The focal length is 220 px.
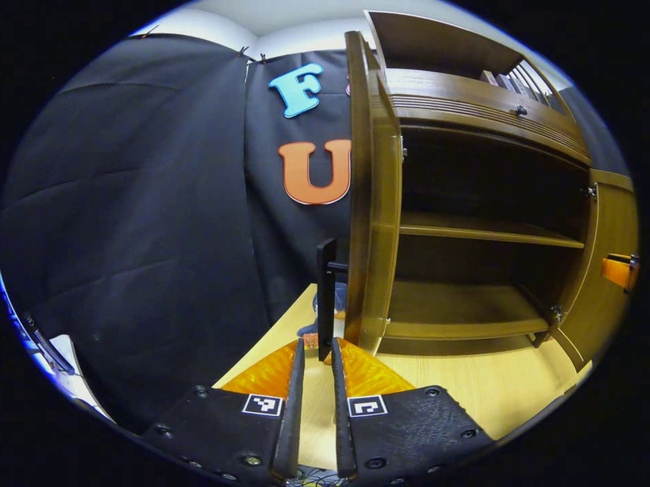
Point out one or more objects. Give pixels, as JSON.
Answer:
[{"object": "pale wood-look floor", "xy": [490, 391]}]

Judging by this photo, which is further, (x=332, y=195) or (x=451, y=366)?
(x=332, y=195)

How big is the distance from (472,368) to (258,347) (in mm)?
544

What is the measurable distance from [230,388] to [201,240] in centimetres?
69.6

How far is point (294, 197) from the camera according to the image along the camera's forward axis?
807mm

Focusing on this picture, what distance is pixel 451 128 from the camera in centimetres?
26.8

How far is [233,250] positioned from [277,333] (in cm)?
40.5

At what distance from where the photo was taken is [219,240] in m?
0.708

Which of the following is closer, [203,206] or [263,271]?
[203,206]

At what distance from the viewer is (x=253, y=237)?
33.96 inches

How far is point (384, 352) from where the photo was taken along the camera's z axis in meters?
0.457

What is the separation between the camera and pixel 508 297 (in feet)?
1.638

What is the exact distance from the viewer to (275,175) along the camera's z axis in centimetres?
78.4

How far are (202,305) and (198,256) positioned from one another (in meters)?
0.212

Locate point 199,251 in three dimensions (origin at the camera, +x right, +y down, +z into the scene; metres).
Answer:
(-0.427, 0.032, 0.648)

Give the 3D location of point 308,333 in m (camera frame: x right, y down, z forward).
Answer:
(-0.037, 0.226, 0.443)

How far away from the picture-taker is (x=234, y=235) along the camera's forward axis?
76.2 cm

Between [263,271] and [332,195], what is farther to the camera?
[263,271]
